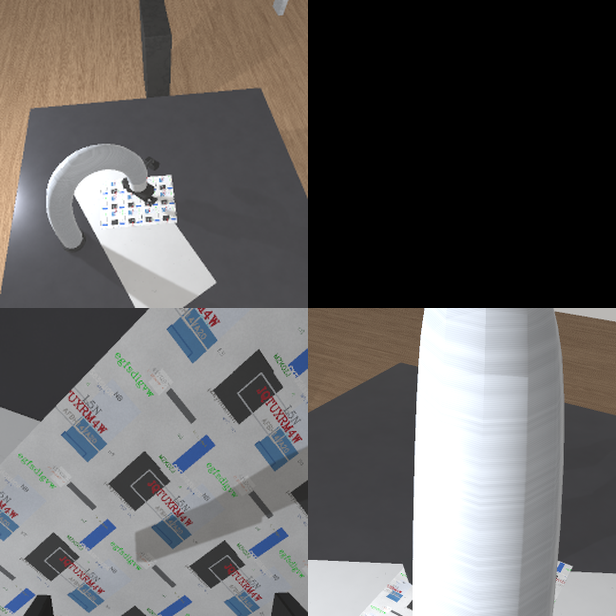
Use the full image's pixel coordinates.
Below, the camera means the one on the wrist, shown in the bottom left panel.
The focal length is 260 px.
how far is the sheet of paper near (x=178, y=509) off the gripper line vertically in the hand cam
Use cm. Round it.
4 centimeters up
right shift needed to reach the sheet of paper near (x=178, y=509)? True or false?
True
